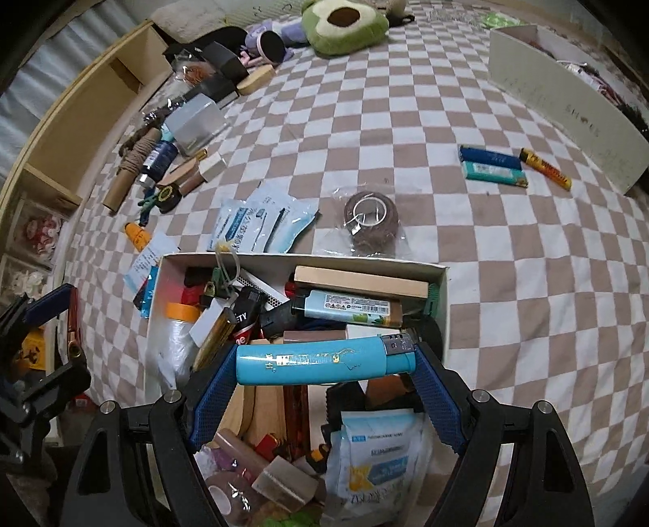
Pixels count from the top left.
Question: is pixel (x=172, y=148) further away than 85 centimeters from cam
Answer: No.

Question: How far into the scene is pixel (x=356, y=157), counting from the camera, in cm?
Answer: 26.4 centimeters.

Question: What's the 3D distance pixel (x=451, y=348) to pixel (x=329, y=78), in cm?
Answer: 44.7 centimeters.

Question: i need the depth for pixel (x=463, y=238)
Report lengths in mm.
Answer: 206 millimeters.

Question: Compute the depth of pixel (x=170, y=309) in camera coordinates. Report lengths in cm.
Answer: 21.4 centimeters.

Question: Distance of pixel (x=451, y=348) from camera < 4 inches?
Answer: No.

